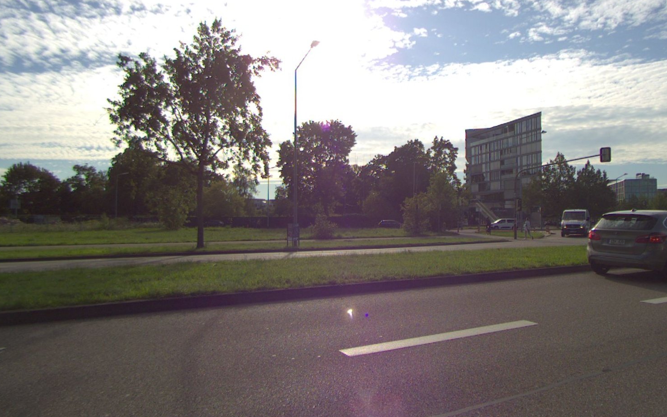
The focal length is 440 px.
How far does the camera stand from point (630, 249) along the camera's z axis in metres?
9.83

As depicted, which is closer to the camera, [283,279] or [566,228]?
[283,279]

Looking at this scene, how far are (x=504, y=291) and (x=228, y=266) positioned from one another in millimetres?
5597

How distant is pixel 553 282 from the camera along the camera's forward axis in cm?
904

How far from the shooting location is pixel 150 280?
747 centimetres

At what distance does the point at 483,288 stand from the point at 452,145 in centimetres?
7399

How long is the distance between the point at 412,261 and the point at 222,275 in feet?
14.8

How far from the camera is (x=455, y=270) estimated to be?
965 centimetres

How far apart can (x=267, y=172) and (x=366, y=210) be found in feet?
177

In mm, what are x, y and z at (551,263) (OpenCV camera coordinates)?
(5487, 1325, 11061)

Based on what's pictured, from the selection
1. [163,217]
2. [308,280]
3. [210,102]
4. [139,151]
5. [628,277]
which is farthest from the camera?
[163,217]

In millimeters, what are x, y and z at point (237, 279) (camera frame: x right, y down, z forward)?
(-1684, 1206, 7891)

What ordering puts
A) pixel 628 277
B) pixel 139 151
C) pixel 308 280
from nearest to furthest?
pixel 308 280 < pixel 628 277 < pixel 139 151

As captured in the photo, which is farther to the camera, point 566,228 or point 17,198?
point 17,198

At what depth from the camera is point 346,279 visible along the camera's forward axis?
8260 millimetres

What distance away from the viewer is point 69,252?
18.4 meters

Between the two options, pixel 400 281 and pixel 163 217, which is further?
pixel 163 217

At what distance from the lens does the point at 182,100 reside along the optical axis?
76.6 ft

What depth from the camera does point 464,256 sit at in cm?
1204

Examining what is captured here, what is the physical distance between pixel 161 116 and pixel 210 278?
47.2 ft

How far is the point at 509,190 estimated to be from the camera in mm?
36364

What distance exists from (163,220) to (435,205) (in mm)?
35276

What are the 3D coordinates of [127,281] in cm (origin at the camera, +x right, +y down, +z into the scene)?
(-330, 112, 724)
